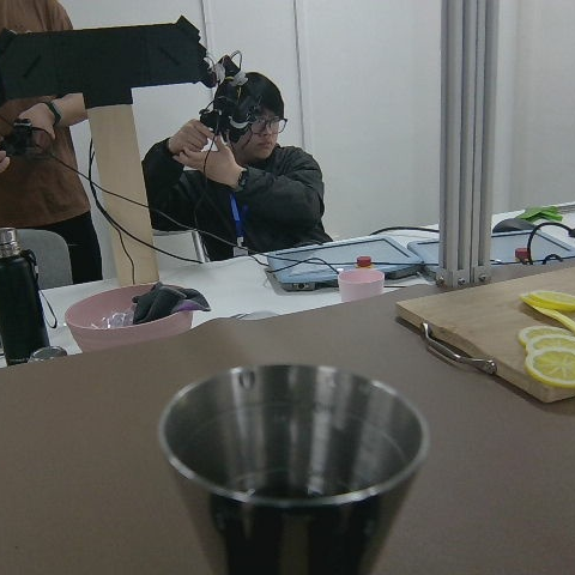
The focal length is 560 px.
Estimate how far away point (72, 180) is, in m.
1.61
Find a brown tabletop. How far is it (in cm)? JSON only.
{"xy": [34, 455], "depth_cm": 47.7}
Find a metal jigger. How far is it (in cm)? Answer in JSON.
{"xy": [295, 460], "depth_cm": 12.4}
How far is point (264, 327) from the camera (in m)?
0.70
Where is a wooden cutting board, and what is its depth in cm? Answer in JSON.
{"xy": [476, 327], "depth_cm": 59.4}
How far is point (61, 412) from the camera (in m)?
0.54
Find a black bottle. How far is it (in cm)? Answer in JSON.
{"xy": [10, 294], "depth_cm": 83.4}
